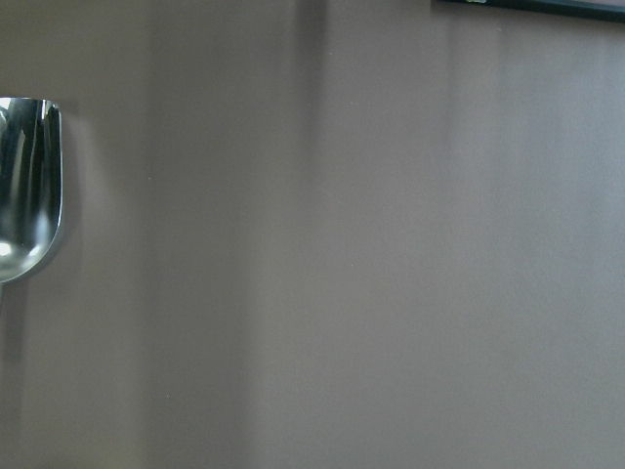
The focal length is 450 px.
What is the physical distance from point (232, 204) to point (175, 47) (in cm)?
13.2

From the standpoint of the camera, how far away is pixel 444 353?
370 millimetres

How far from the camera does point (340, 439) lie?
37.3 cm

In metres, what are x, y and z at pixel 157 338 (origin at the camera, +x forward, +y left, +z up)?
(0.369, 0.127, -0.086)

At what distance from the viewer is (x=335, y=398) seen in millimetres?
372

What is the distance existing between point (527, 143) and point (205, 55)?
10.48 inches

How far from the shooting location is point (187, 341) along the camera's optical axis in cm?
36.9

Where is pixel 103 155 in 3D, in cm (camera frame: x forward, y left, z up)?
(36.2, 16.9, 6.2)

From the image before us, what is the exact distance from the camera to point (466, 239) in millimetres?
366

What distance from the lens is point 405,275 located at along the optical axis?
1.205 feet

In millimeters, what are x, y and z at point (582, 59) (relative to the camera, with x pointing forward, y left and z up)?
(358, -214, 139)

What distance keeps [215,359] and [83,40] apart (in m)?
0.276

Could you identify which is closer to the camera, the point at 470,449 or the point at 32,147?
the point at 32,147

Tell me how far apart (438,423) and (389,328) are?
90mm

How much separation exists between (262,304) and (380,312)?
97 mm

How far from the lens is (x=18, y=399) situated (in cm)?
37.1

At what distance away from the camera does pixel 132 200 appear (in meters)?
0.364

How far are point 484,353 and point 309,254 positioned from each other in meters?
0.166

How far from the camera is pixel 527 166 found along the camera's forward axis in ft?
1.190
